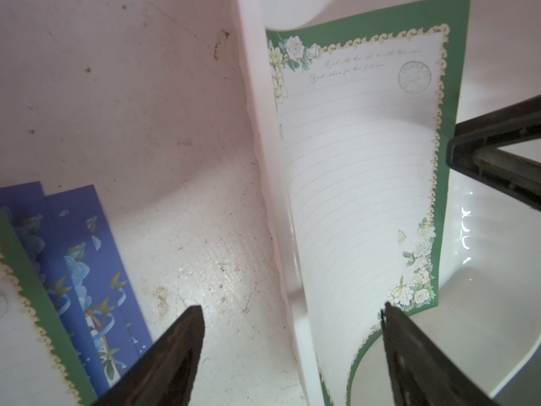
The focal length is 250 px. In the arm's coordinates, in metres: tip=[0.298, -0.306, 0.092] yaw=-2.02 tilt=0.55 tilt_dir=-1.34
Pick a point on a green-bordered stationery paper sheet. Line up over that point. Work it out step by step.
Green-bordered stationery paper sheet: pixel (6, 354)
Where the gripper would land: (240, 247)
Offset right in the picture ~ -0.116 m
Offset up in the picture ~ -0.031 m
Picture right, in the arm's axes = (cos(yaw), sin(yaw)) = (cos(-2.02), sin(-2.02)) = (-0.434, -0.901)
Picture up, in the arm's axes = (-sin(yaw), cos(yaw)) = (0.901, -0.434)
Move = offset right * picture right + offset up * picture up = -0.116 * (-0.434, -0.901) + (-0.031) * (0.901, -0.434) = (0.022, 0.118) m
Target = tip + move = (0.298, -0.306) + (0.022, 0.118) = (0.320, -0.188) m
Length of the move = sqrt(0.022**2 + 0.118**2) = 0.120 m
Lined up already (within 0.02 m)? 0.120 >= 0.02, so no
